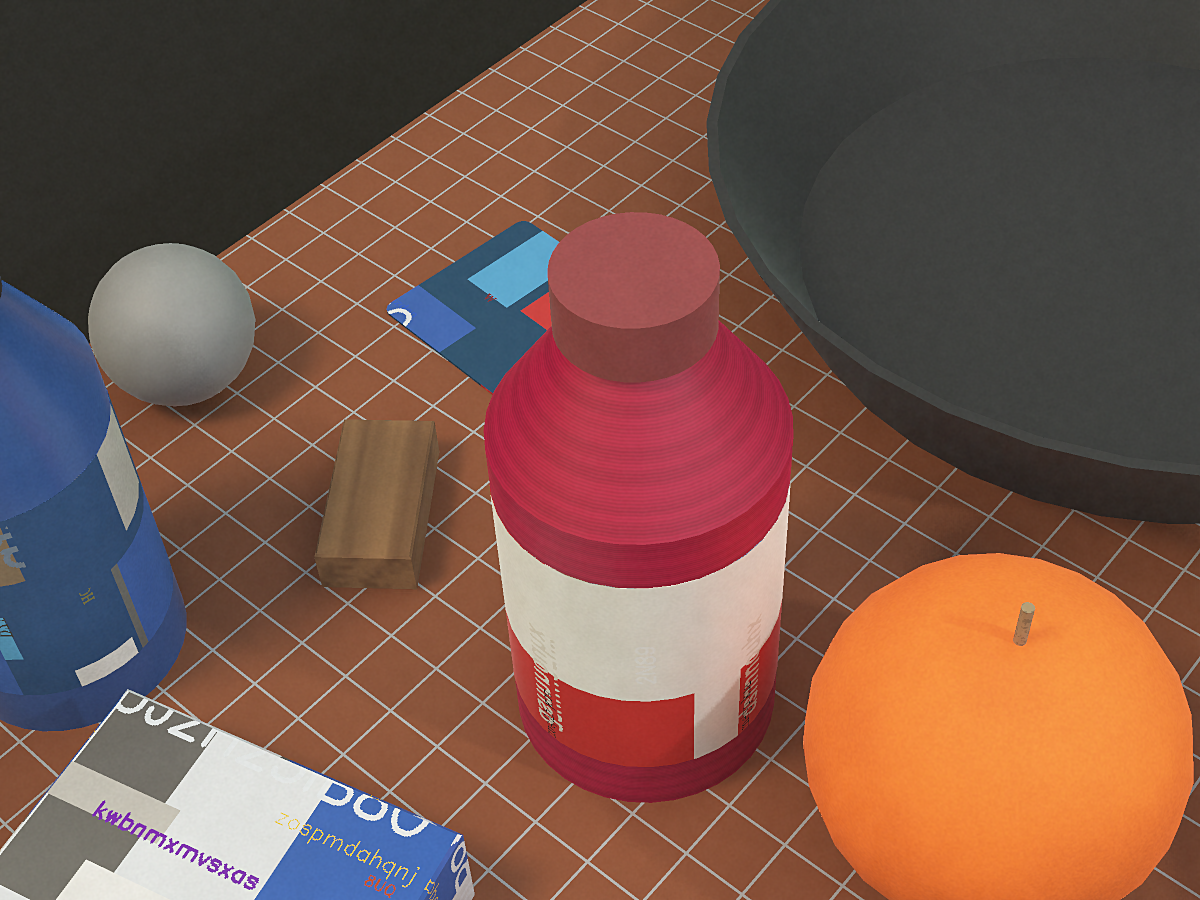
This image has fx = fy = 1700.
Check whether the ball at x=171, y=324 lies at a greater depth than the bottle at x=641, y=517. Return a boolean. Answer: True
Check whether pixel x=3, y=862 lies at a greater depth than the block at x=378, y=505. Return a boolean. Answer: False
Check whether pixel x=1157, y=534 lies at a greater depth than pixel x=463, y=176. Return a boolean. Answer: False
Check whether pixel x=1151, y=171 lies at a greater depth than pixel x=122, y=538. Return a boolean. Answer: True
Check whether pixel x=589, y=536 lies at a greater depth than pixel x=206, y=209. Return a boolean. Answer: False
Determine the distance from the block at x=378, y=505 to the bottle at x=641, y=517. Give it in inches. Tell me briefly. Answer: Somewhere around 5.0 inches.
